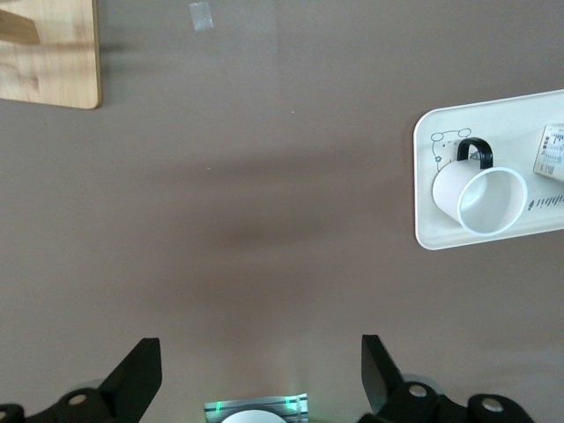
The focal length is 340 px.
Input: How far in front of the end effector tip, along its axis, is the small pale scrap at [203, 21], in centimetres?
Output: about 28.5cm
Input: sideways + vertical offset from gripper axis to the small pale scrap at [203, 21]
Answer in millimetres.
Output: 92mm to the left and 280mm up
